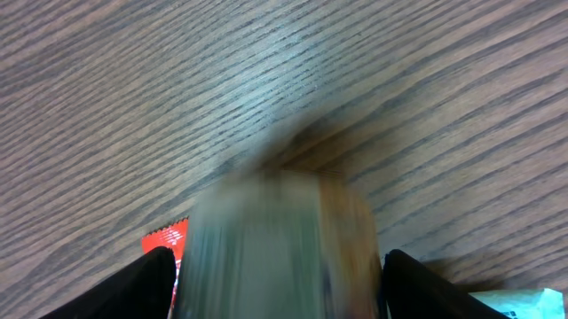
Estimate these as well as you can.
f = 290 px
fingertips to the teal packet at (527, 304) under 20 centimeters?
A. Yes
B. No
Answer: A
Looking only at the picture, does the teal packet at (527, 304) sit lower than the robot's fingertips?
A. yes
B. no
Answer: A
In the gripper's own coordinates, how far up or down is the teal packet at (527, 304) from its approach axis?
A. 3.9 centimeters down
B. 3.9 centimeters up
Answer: A
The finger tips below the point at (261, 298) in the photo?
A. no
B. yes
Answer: A
